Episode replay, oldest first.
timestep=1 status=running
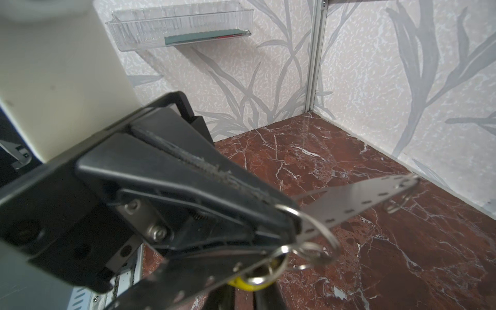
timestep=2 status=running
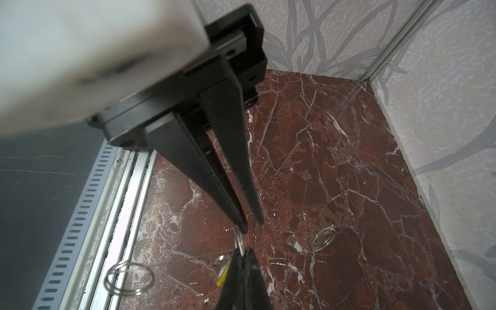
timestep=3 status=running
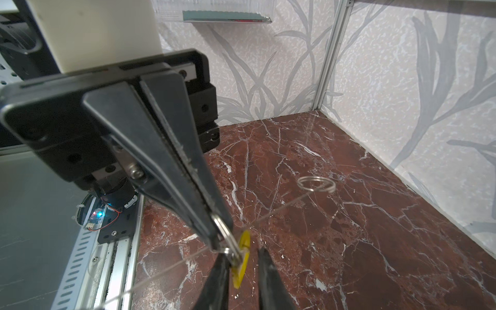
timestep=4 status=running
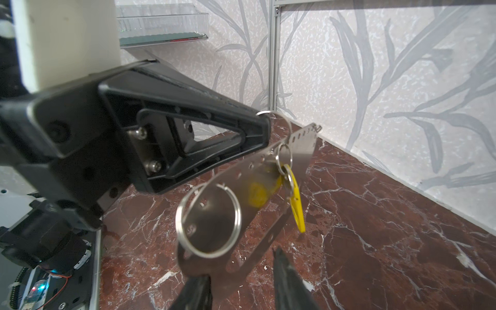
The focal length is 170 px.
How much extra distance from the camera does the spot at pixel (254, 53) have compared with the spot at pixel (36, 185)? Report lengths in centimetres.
62.8

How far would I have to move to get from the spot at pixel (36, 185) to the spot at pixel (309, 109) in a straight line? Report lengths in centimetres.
73.6

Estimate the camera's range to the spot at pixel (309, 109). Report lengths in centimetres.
69.1

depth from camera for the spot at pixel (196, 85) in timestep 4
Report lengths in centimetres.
9.9

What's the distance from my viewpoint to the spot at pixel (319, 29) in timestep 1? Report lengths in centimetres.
65.1

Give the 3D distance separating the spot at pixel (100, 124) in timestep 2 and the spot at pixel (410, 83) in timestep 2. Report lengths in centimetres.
80.3

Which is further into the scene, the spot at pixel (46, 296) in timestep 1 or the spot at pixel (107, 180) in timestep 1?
spot at pixel (46, 296) in timestep 1

